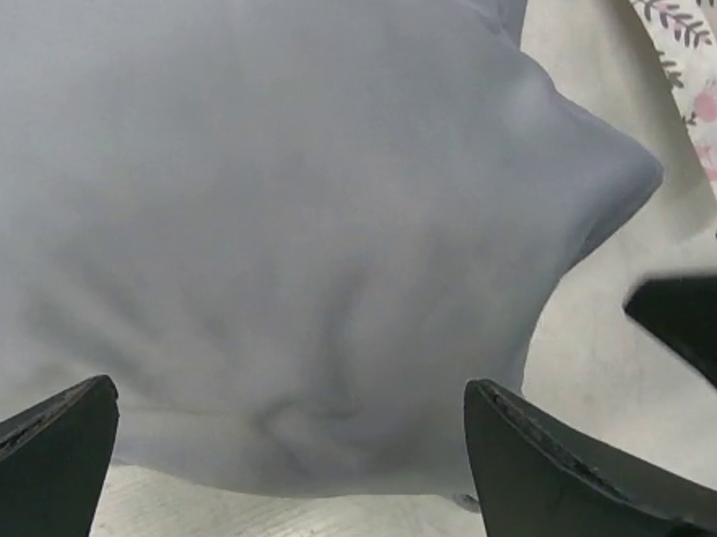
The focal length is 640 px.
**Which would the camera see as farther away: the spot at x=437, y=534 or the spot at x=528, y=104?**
The spot at x=437, y=534

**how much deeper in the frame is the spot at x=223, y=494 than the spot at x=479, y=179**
12.2 cm

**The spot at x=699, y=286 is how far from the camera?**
17.8 cm

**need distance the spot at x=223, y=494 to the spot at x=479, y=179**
22.3 cm

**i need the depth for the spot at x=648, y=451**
38.7 cm

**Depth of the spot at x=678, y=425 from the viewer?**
39.4 cm

